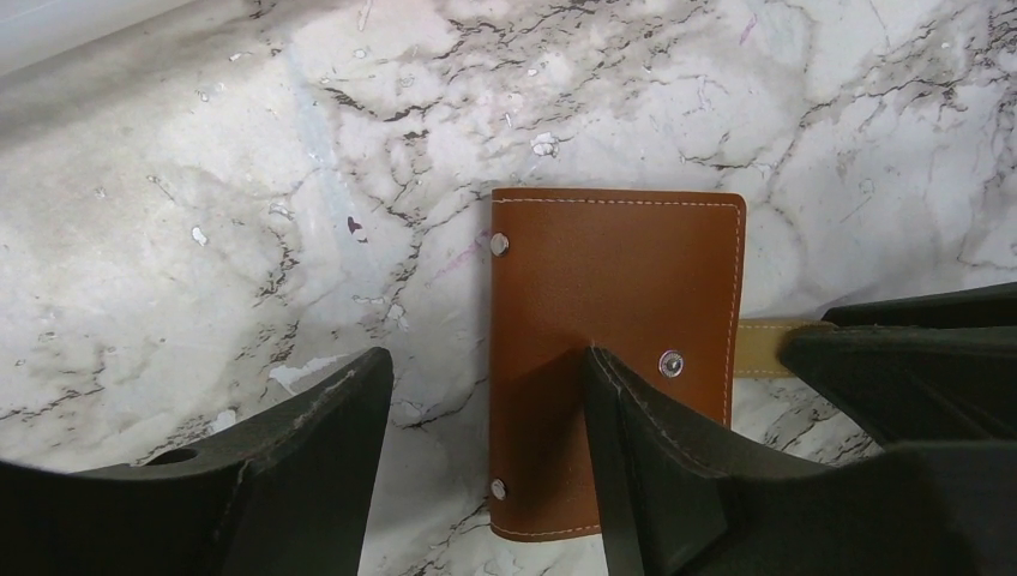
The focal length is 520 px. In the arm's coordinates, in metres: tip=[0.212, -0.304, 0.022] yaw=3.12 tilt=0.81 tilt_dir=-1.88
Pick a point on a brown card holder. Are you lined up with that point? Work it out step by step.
Brown card holder: pixel (615, 270)
Where the gripper would land if lowered vertically: (478, 351)
Gap right in the picture ≈ 0.038 m
Gap up in the picture ≈ 0.025 m
Picture right, in the arm's axes = (cos(yaw), sin(yaw)) = (cos(3.12), sin(3.12)) = (-1.000, 0.022)
Picture up, in the arm's axes = (-sin(yaw), cos(yaw)) = (-0.022, -1.000)
Move = gap right × picture right + gap up × picture up = 0.038 × (-1.000, 0.022) + 0.025 × (-0.022, -1.000) = (-0.039, -0.024) m
Target = tip + move = (0.212, -0.304) + (-0.039, -0.024) = (0.173, -0.328) m
Distance to move = √((-0.039)² + (-0.024)²) = 0.046 m
Lined up (within 0.02 m)? 0.046 ≥ 0.02, so no
